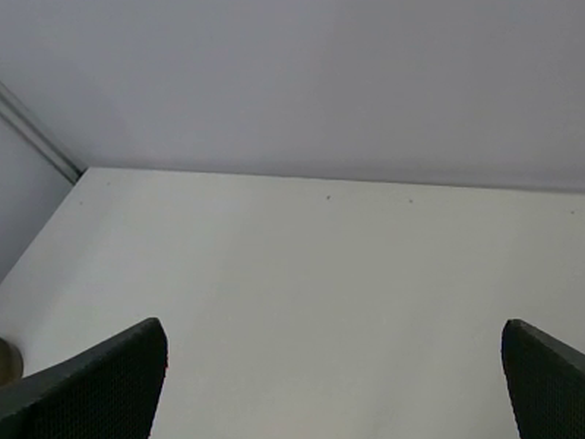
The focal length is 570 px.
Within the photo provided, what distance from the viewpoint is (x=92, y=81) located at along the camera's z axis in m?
0.745

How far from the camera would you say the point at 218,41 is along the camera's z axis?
581 millimetres

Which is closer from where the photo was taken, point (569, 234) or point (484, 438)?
point (484, 438)

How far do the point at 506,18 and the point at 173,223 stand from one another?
49.1cm

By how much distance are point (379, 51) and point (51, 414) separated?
0.456 meters

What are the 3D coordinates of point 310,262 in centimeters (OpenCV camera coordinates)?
(2.0, 4.7, 61.5)

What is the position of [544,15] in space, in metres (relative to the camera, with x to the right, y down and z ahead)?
(0.180, -0.145, 0.403)

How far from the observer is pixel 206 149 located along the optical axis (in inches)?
29.98

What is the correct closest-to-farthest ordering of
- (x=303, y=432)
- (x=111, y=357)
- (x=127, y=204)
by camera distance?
1. (x=111, y=357)
2. (x=303, y=432)
3. (x=127, y=204)

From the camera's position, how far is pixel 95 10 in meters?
0.626

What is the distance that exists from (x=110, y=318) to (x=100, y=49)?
31.2 centimetres

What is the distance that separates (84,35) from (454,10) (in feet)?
1.407

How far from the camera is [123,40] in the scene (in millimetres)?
648

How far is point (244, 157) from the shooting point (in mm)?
735

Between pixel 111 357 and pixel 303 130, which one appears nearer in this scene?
pixel 111 357

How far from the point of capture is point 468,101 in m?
0.497

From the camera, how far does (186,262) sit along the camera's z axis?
70.3 cm

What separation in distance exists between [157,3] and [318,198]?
26.1 cm

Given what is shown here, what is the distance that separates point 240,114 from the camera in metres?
0.664

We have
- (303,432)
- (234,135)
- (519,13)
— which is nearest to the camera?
(519,13)

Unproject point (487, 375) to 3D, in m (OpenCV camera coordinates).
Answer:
(0.160, 0.127, 0.448)

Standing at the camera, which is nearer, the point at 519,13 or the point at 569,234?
the point at 519,13

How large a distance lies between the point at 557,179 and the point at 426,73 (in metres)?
0.162
